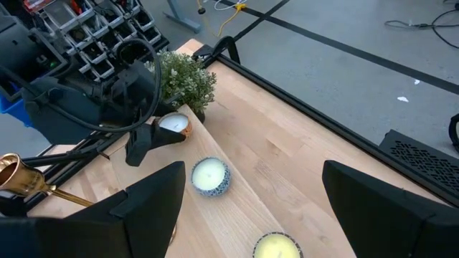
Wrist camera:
Which one, up or down in the camera frame, makes the tool point straight at the blue-patterned candle at [209, 178]? Answer in a sentence.
=> For pointing at the blue-patterned candle at [209, 178], the required shift in the wrist image is down.
lateral offset of the blue-patterned candle at [209, 178] from the gripper fingers, in mm? Answer in a sentence.
=> The horizontal offset in the image from the tool tip to the blue-patterned candle at [209, 178] is 45 mm left.
Estimate how far from the lens the blue-patterned candle at [209, 178] is. [mm] Answer in a sentence.
=> In camera coordinates, the blue-patterned candle at [209, 178] has a depth of 364 mm.
